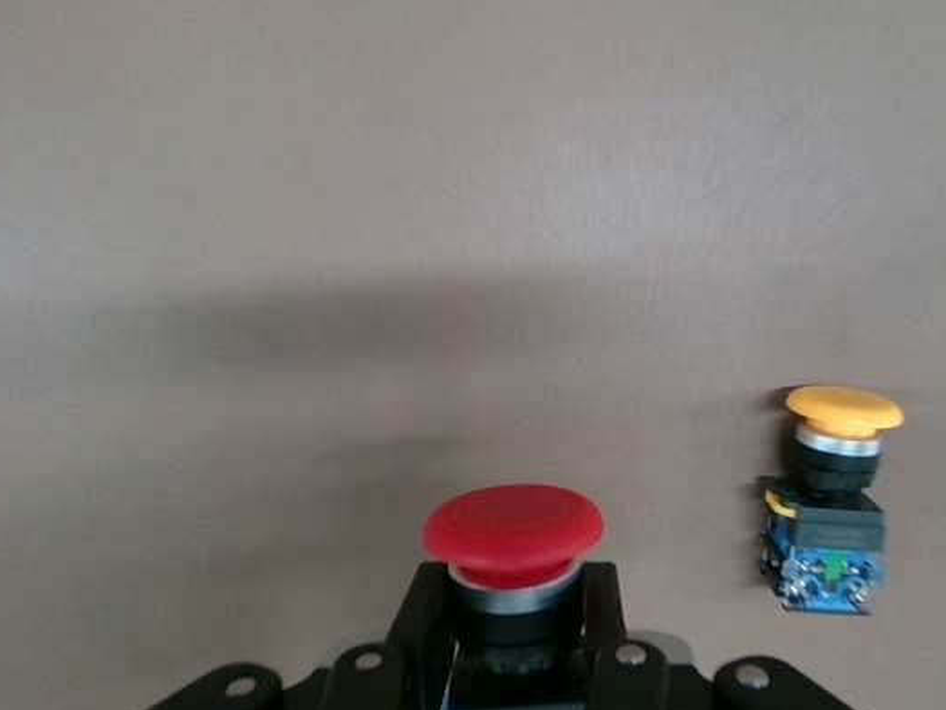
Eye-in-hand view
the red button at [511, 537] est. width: 37 mm.
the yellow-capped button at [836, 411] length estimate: 37 mm.
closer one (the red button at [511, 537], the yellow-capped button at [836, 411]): The red button.
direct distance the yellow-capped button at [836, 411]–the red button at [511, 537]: 137 mm.
